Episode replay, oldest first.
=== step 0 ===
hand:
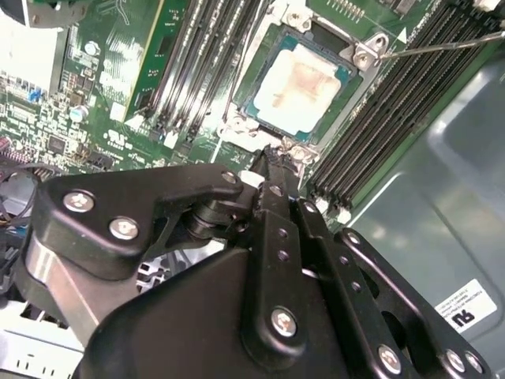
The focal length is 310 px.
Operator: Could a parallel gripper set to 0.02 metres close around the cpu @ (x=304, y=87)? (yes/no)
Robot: No
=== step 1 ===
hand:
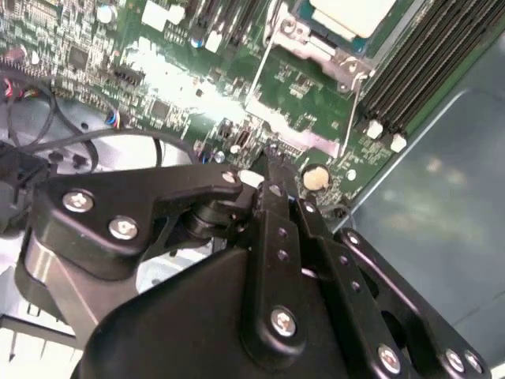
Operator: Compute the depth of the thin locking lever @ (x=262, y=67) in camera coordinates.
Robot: Around 0.198 metres
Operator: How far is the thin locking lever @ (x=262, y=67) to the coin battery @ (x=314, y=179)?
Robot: Around 0.089 metres
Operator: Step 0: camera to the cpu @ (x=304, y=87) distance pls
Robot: Around 0.188 metres
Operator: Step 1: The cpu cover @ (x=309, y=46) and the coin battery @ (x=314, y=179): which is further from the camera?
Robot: The coin battery
